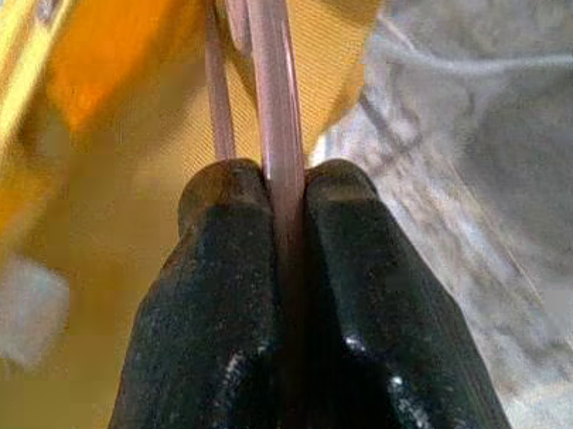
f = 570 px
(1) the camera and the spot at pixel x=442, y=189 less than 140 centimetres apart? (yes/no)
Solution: yes
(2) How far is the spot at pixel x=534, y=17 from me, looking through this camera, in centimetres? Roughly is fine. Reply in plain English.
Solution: It's about 102 centimetres away.
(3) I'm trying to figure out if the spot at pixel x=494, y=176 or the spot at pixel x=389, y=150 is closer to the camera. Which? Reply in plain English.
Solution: Should be the spot at pixel x=494, y=176.
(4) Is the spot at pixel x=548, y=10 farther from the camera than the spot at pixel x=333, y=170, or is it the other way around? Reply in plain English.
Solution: The spot at pixel x=548, y=10, it's more distant.
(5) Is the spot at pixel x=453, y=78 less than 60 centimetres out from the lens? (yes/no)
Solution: no
